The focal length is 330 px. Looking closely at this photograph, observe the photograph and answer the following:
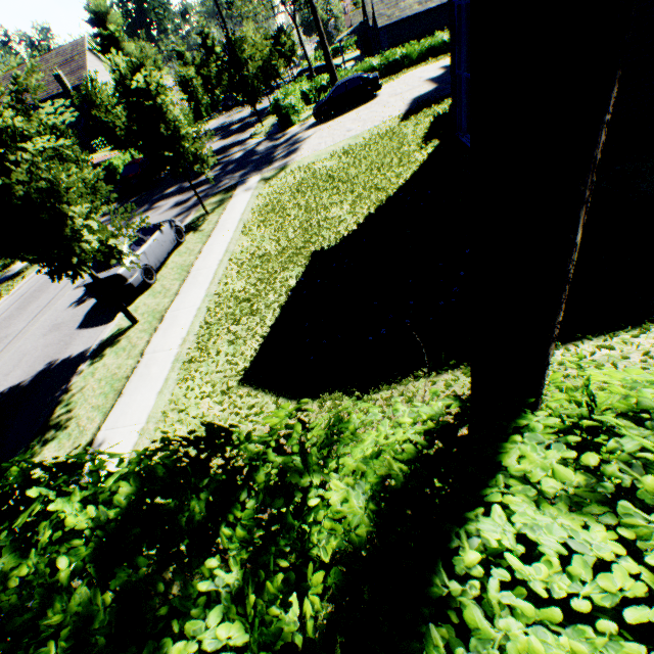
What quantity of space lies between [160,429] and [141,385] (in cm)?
165

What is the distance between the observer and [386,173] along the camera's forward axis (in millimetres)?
12102

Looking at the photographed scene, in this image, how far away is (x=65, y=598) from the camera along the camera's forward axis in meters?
2.05

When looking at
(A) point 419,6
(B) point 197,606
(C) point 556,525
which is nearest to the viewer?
(C) point 556,525

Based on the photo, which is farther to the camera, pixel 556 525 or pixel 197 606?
pixel 197 606

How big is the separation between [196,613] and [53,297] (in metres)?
16.7

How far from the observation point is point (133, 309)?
1098 centimetres

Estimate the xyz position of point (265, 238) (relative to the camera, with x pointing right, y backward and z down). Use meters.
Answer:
(-2.32, -12.30, -3.32)

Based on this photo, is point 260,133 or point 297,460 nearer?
point 297,460

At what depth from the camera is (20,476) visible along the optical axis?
3.02m

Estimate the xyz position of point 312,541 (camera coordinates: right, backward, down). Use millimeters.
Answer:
(-92, -2035, 1332)

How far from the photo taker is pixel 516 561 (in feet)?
4.69

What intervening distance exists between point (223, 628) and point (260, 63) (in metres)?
33.4

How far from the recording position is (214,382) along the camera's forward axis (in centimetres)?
734

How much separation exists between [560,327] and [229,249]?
10.7 m

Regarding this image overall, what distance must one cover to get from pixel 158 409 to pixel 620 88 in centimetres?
1289

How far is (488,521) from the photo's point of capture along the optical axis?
1579 millimetres

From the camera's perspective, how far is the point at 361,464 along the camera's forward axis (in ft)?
7.23

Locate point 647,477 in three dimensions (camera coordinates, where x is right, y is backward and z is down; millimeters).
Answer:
(1554, -1586, 731)

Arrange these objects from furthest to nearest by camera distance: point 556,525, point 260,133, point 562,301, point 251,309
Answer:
1. point 260,133
2. point 251,309
3. point 562,301
4. point 556,525

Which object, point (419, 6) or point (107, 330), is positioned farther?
point (419, 6)

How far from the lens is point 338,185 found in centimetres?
1303

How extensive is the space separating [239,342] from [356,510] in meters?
6.52
